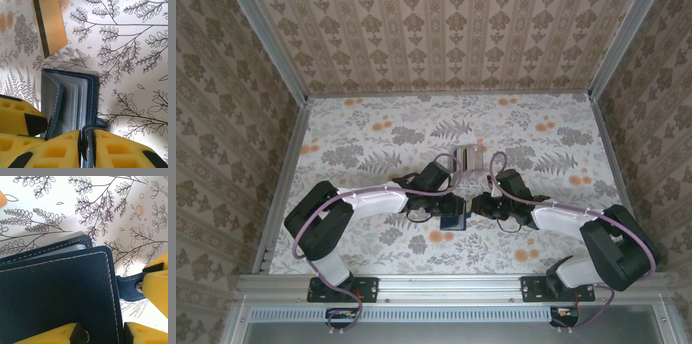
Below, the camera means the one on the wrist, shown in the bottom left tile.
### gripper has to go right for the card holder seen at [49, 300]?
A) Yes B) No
B

